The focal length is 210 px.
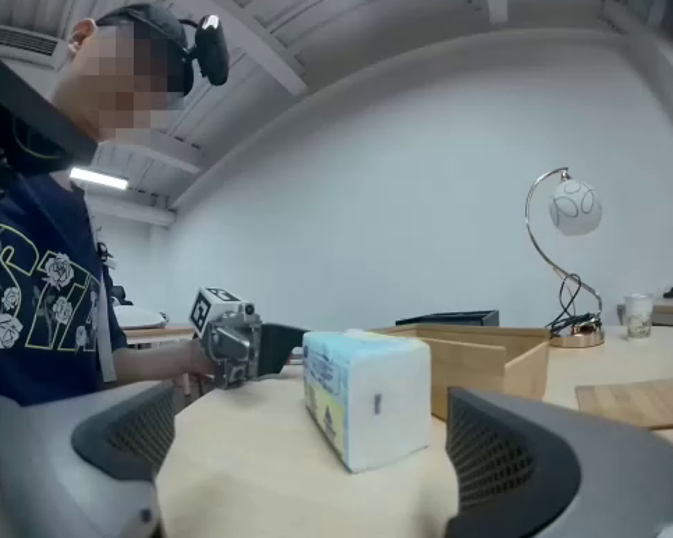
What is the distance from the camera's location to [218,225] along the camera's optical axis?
203.5cm

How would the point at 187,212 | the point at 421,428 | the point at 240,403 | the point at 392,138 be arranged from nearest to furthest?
the point at 421,428, the point at 240,403, the point at 392,138, the point at 187,212

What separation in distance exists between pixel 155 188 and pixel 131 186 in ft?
1.31

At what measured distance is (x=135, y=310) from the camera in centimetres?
106.1

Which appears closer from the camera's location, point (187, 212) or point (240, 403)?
point (240, 403)

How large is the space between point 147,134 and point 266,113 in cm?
136.9

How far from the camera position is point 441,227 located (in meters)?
1.16

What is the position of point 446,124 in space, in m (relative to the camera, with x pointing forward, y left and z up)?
(1.177, -0.720, 0.915)

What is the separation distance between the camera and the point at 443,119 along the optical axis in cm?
118.5

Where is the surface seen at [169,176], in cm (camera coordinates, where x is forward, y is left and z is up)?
(243.3, 240.9, 146.1)

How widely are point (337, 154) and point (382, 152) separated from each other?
335mm

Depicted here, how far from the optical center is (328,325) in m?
1.39

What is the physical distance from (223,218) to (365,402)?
2.31m

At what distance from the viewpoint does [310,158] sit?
1.59 m

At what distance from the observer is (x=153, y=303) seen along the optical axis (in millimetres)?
2400

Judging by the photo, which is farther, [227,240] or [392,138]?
[227,240]

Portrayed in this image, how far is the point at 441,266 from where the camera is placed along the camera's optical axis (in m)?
1.14

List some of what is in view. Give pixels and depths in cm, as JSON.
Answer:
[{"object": "tissue pack", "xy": [365, 397], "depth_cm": 12.1}]
